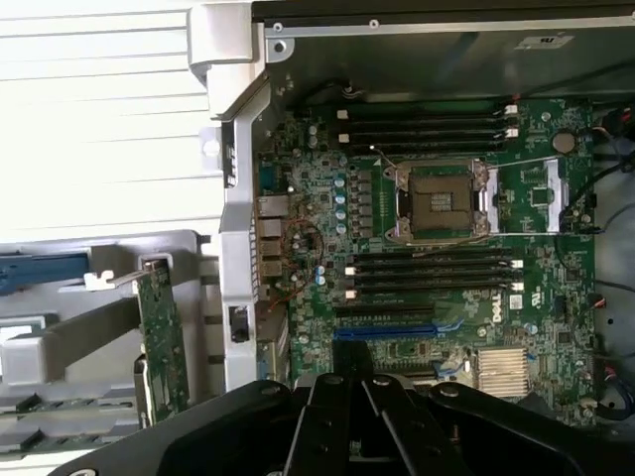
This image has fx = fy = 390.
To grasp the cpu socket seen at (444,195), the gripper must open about 86 mm.
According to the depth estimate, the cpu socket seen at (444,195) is 357 mm from the camera.
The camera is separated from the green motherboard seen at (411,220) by 357 mm.
